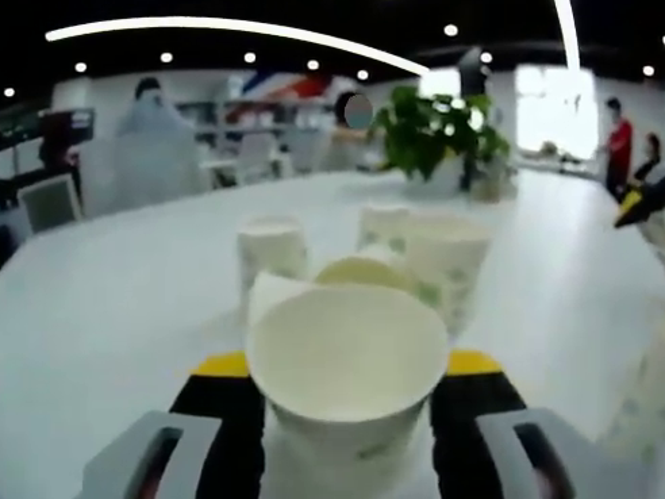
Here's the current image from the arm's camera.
What's the camera's distance to the spot at (531,364)?
Options: 16.4 cm | 8.4 cm

16.4 cm

camera to the spot at (572,318) distance pls
Options: 14.1 cm | 19.9 cm

19.9 cm

Estimate how far from the lens the spot at (468,25) is.
Options: 468.6 cm | 213.7 cm | 316.4 cm

316.4 cm

Give the depth of the spot at (350,173) relative to the camera.
Options: 122.1 cm | 62.9 cm | 236.8 cm

122.1 cm

Which of the spot at (480,288) and the spot at (364,157) is at the greater distance from the camera?
Options: the spot at (364,157) | the spot at (480,288)

the spot at (364,157)

the depth at the spot at (192,235)?
Options: 48.5 cm | 83.0 cm

48.5 cm

Report the point-to-point distance between the spot at (531,364) and the spot at (364,157).
Options: 451.5 cm | 230.7 cm | 883.6 cm | 117.9 cm

117.9 cm

